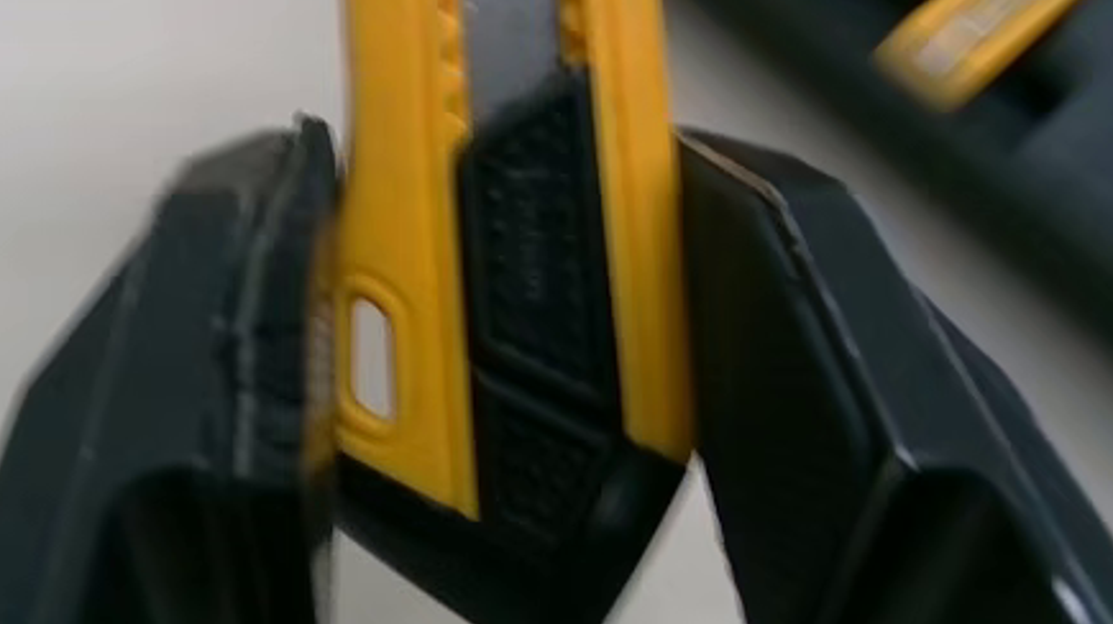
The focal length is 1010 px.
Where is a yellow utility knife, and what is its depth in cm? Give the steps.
Position in the image: (507, 305)
Endpoints: (351, 139), (671, 139)
Apparent size = 671 − 351 = 320 px
Actual size ≈ 2.8 cm
Depth = focal length × actual size / apparent size = 1010 × 2.8 / 320 = 8.8 cm
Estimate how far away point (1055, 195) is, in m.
0.165
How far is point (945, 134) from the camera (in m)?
0.174
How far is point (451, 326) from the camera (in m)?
0.087
